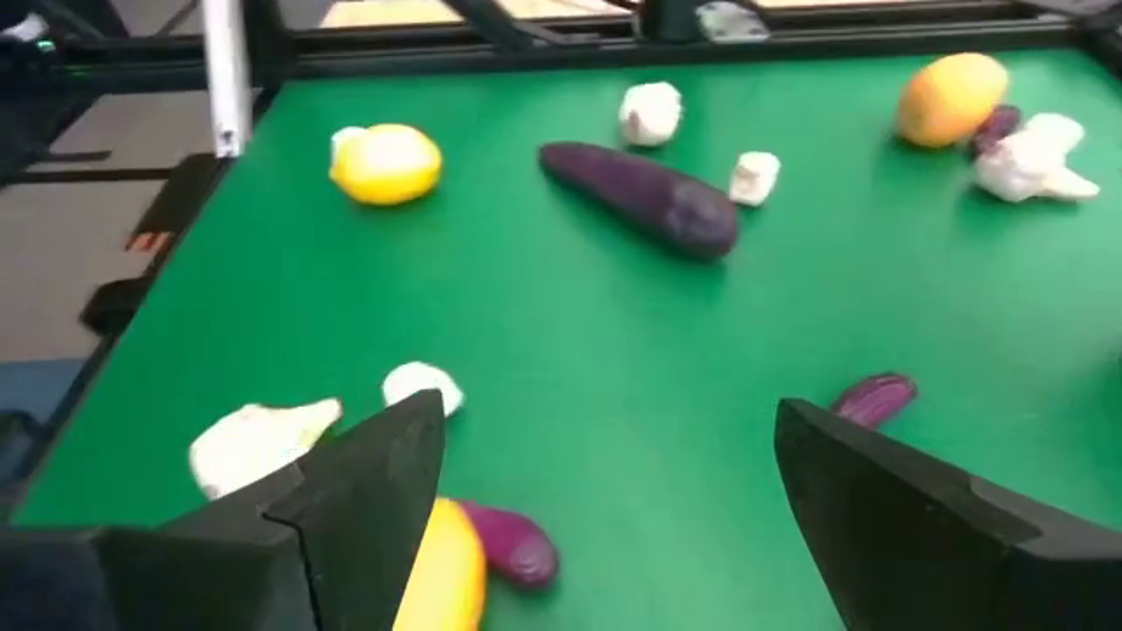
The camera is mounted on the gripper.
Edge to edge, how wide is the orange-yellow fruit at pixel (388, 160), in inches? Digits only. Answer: 2.8
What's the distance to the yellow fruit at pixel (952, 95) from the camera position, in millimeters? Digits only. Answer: 384
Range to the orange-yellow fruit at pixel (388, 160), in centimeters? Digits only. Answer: 37.0
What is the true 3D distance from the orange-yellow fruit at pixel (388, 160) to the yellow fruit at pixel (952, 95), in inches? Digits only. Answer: 15.1
